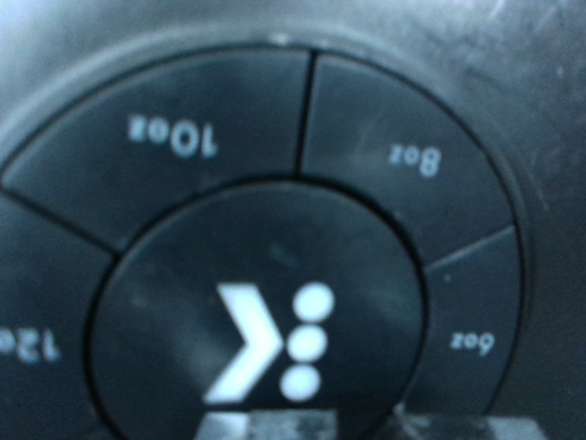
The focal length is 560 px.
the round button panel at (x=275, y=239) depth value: 6.1 centimetres
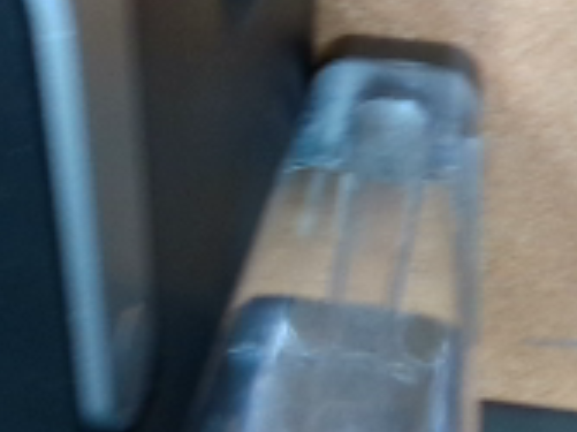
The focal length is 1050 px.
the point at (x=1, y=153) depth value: 18.4 centimetres
